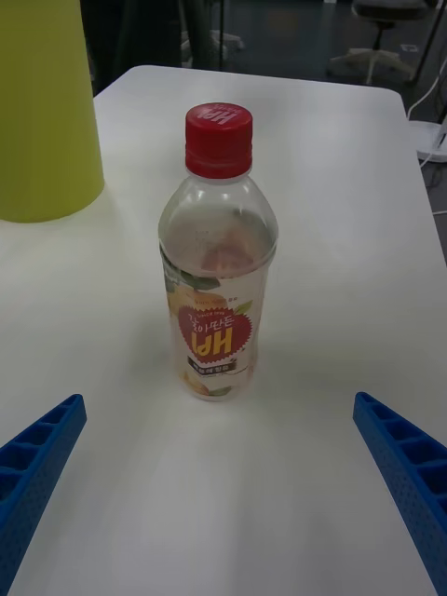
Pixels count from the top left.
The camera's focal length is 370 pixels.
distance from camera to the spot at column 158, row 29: 123.1 cm.
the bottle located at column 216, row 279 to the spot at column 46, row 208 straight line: 34.1 cm.
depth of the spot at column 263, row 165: 55.3 cm.
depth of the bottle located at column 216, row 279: 19.1 cm.
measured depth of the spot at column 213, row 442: 27.1 cm.
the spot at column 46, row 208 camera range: 44.0 cm.
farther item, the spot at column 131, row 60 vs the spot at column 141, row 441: The spot at column 131, row 60.
